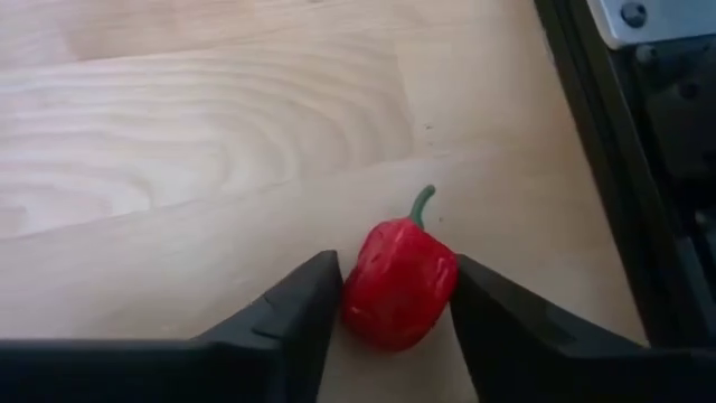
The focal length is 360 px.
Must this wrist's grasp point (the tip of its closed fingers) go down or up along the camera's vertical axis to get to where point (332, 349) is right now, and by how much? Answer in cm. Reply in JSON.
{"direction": "down", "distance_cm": 2.2}

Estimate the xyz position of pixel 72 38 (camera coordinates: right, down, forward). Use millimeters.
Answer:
(-79, -45, 98)

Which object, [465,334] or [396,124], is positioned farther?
[396,124]

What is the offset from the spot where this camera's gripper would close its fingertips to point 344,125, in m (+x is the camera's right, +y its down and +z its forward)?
(-0.015, -0.042, 0.000)

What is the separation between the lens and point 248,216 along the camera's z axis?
10.1 centimetres

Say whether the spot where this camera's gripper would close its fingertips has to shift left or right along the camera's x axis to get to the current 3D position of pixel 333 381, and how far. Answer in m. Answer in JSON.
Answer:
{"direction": "left", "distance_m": 0.018}

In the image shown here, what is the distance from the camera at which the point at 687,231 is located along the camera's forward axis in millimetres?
108

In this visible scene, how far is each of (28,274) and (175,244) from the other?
0.034 metres

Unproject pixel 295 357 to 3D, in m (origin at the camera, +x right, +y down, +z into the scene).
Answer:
(-0.011, 0.027, 0.064)

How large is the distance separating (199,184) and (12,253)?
0.047 meters

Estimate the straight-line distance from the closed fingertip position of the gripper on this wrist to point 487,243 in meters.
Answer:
0.030

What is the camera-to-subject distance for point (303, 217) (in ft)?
0.339

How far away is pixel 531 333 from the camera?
2.47 inches

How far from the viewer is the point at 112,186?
9.5 centimetres

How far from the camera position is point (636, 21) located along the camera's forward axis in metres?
0.110

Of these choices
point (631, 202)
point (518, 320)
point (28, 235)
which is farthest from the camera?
point (631, 202)

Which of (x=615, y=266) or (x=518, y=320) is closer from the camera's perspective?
(x=518, y=320)

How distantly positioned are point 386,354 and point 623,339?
5.9cm

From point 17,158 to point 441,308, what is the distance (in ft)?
0.375

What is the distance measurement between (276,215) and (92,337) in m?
0.054

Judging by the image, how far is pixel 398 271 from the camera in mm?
86

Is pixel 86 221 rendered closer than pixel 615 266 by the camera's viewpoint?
Yes

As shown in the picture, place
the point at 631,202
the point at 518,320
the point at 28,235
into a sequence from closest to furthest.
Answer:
the point at 518,320
the point at 28,235
the point at 631,202

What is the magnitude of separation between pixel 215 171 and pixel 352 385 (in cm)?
7.1

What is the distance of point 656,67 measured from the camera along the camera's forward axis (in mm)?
107

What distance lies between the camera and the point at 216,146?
102 millimetres

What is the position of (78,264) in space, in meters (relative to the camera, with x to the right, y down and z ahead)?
(-0.072, 0.016, 0.091)
